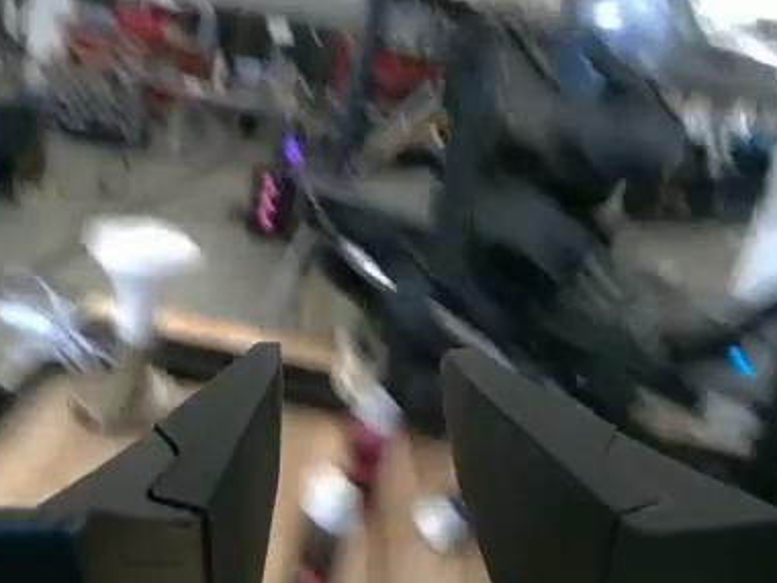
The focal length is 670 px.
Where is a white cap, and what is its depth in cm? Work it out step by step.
Position in the image: (332, 504)
Opposite edges: (309, 478), (354, 523)
Apparent size = sqrt((354 - 309)**2 + (523 - 478)**2) = 64 px
Real size ~ 3.8 cm
Distance from the camera = focal length * real size / apparent size = 670 * 3.8 / 64 = 39.8 cm
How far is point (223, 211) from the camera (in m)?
4.861
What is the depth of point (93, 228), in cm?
390.8
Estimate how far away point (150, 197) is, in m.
4.830
